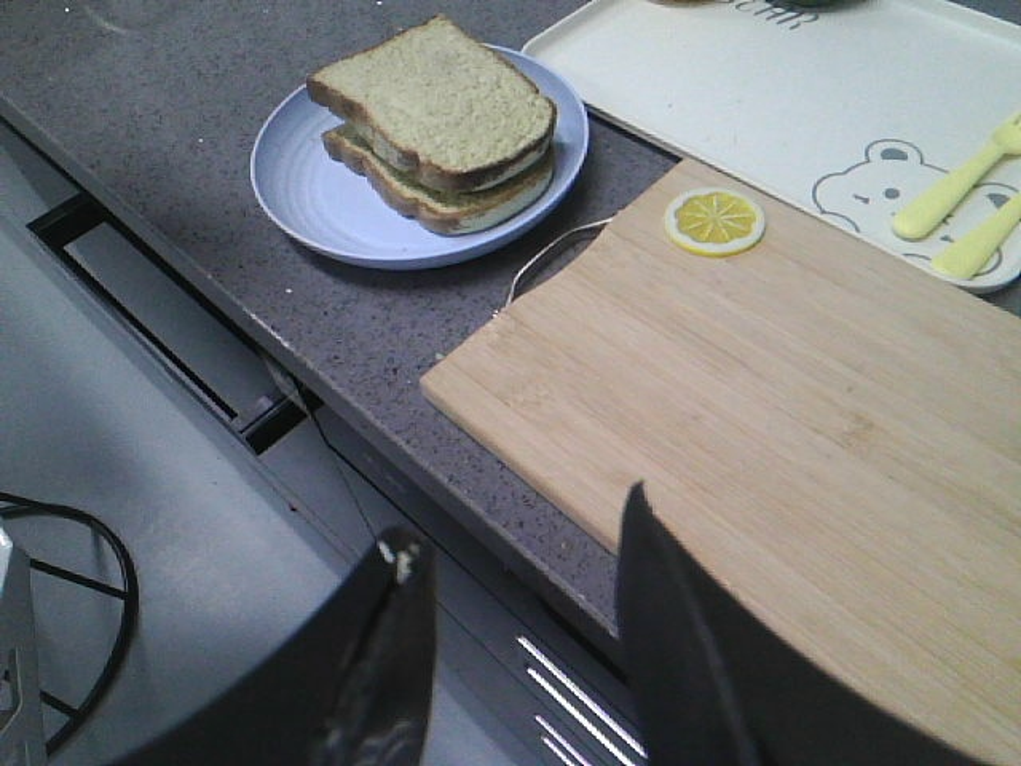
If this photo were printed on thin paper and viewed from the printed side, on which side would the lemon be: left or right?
right
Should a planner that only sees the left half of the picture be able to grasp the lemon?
no
